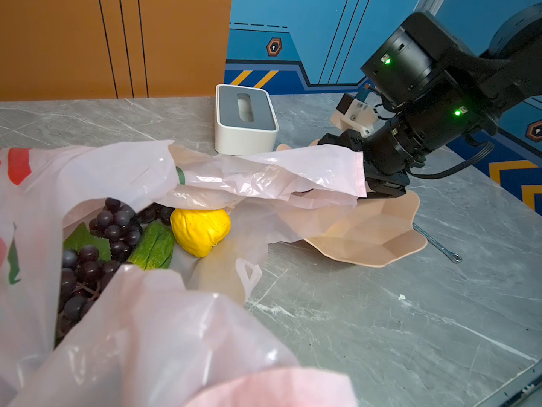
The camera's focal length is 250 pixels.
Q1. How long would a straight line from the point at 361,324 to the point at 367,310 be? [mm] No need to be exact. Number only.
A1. 24

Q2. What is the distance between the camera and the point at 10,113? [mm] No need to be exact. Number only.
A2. 431

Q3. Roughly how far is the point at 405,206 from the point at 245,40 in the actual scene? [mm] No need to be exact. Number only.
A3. 523

